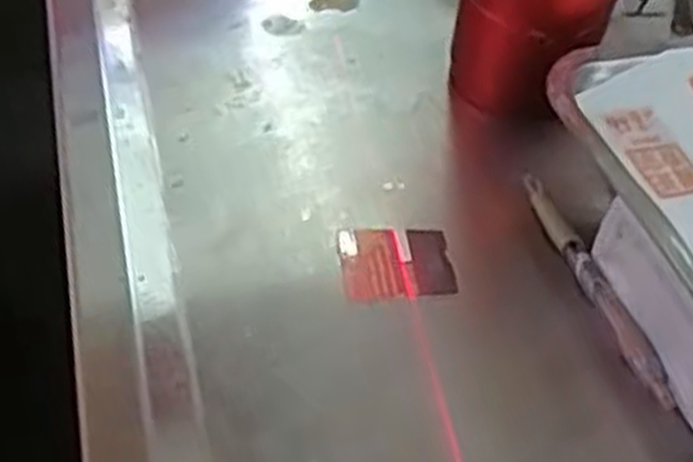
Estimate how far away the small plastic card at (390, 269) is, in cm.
46.5
